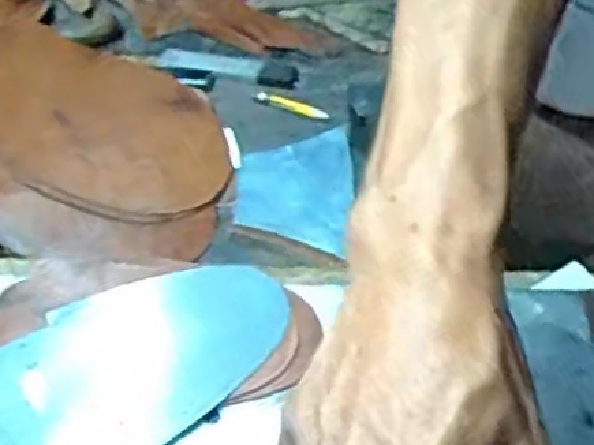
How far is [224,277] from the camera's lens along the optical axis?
0.50 meters

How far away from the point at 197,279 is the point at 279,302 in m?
0.05

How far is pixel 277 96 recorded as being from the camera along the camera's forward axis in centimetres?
68.1

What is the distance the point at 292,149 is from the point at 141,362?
0.21 meters

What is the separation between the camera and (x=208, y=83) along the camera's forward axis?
27.21 inches

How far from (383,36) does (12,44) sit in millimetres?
313

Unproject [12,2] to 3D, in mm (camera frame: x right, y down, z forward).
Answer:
(-264, -205, 834)

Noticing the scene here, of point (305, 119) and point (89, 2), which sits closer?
point (305, 119)

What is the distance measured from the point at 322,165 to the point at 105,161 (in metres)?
0.14

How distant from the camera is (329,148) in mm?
610

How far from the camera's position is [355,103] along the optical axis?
0.67m

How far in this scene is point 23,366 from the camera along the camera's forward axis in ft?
1.50

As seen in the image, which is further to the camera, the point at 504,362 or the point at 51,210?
the point at 51,210

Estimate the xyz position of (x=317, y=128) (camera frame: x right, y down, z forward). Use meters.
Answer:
(0.015, -0.067, 0.654)

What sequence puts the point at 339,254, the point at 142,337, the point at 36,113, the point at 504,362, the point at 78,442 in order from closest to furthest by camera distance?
1. the point at 504,362
2. the point at 78,442
3. the point at 142,337
4. the point at 339,254
5. the point at 36,113

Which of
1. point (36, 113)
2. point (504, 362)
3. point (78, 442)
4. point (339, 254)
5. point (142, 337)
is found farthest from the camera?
point (36, 113)

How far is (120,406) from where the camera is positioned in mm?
435

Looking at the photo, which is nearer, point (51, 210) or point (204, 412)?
point (204, 412)

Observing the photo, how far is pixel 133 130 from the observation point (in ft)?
2.07

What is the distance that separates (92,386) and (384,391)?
7.55 inches

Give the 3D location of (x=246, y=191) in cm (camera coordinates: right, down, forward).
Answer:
(-3.3, -2.0, 58.6)

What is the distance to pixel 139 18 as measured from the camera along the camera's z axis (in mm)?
806

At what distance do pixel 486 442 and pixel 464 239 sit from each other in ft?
0.22
